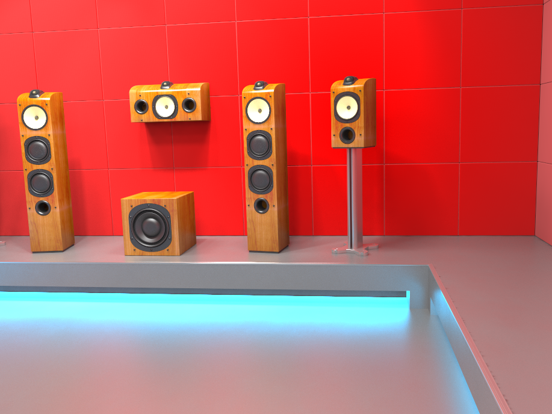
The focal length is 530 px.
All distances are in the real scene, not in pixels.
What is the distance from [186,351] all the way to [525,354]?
146cm

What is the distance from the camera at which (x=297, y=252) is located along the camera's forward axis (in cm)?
331

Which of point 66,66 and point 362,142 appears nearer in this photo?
point 362,142

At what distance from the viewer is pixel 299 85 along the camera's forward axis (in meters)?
3.65

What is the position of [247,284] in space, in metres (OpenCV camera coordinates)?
(-0.16, 0.45, 3.09)

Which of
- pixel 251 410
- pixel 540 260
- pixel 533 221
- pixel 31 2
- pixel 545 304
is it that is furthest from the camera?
pixel 31 2

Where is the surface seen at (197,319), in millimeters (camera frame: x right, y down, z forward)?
(-424, 609, 2915)

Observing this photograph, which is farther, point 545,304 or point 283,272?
point 283,272

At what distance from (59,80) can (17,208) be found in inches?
40.7

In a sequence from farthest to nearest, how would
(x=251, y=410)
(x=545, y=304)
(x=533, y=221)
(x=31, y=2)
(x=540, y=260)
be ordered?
(x=31, y=2), (x=533, y=221), (x=540, y=260), (x=545, y=304), (x=251, y=410)

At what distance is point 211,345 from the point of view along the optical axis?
256cm

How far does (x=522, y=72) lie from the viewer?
3.42 m

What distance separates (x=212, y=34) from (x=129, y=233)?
148 cm

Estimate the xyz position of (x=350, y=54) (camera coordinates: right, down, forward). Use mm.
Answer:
(502, -1026, 3570)

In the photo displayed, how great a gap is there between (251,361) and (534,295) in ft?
4.22

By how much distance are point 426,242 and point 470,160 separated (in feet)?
2.10

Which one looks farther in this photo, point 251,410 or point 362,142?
point 362,142

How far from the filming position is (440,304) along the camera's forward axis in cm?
249

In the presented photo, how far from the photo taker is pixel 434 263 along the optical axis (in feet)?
9.62

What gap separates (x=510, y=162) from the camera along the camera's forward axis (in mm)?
3516

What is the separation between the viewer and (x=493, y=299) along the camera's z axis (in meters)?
2.31

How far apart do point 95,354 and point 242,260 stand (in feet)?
3.23

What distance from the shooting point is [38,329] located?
284 centimetres
